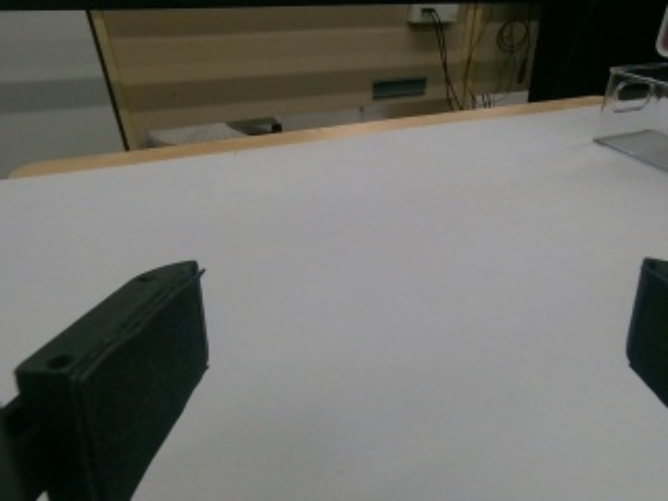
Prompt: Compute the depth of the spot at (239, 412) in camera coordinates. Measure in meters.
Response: 0.191 m.

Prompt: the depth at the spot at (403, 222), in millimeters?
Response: Somewhere near 321 mm.

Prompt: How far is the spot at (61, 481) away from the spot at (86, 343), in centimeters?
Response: Around 1.8 cm.

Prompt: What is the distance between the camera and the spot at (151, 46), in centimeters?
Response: Roughly 127.4 cm from the viewpoint.

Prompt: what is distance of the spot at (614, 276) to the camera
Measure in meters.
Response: I'd say 0.261 m.

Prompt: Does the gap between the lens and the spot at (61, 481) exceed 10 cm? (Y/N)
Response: N

